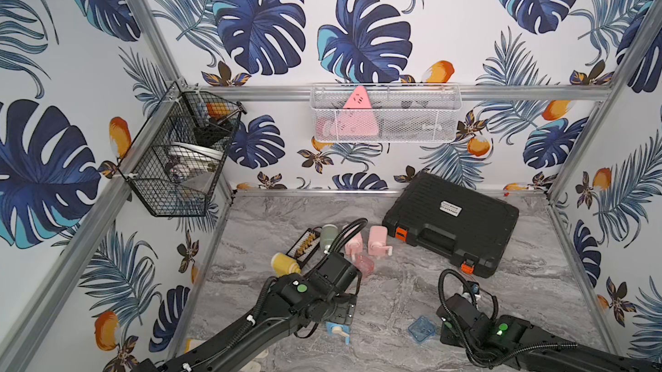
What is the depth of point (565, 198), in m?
1.213
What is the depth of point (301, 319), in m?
0.542
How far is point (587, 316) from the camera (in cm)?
94.8
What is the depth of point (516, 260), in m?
1.059
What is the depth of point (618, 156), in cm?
90.8
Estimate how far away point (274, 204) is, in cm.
121.0
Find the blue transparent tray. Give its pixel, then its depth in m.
(421, 328), 0.922 m
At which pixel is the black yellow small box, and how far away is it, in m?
(303, 244), 1.080 m
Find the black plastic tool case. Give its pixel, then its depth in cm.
(484, 229), 104.9 cm
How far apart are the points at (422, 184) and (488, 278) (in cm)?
38.2
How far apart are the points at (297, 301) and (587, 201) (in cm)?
99.4
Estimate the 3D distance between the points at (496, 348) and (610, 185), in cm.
68.7
